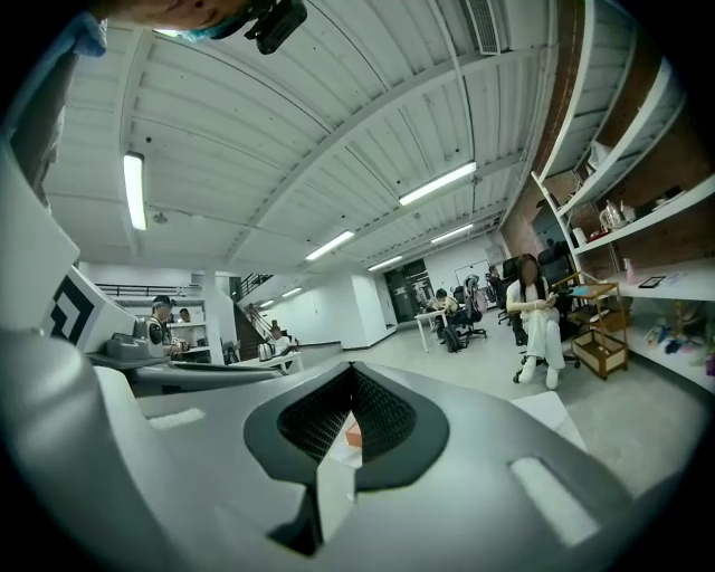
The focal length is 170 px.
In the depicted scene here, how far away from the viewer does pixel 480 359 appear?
1.91 metres

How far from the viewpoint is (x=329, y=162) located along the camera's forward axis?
1817 mm

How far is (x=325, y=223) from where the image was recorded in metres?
3.14

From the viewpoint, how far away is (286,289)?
5430mm

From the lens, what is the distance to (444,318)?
2.84 metres

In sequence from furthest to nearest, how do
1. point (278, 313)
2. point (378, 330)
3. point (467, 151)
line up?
1. point (278, 313)
2. point (378, 330)
3. point (467, 151)

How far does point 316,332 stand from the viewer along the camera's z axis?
5794 millimetres

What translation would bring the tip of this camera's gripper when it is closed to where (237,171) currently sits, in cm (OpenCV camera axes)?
(-133.2, -132.2, 140.9)

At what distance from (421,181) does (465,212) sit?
7.481ft

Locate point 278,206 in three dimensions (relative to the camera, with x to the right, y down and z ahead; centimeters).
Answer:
(-100.0, -100.7, 203.8)

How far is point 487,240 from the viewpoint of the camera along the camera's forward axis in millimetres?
4287

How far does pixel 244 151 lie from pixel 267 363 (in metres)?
2.30

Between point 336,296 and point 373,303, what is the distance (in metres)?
1.24

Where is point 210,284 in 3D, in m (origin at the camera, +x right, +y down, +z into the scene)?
(-2.876, 0.049, 2.809)

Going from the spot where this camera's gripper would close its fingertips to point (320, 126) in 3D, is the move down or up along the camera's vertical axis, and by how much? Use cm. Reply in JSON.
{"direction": "up", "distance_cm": 160.4}

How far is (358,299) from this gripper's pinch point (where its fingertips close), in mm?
4980

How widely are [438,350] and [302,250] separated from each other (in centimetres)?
365.7

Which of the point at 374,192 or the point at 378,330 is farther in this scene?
the point at 378,330

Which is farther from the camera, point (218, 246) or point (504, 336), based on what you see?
point (218, 246)

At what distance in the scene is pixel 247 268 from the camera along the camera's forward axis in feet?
11.89

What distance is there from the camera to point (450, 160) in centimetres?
202.8

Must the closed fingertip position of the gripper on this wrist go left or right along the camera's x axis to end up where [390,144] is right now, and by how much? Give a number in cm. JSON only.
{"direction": "right", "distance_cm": 44.6}

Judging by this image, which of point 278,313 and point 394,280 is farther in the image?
point 278,313

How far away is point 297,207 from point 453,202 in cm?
324.6

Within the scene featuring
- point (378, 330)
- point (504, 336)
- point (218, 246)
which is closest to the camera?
point (504, 336)

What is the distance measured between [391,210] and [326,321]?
13.200 feet

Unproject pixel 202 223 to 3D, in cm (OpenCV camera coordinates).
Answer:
(-236.0, -90.4, 205.0)
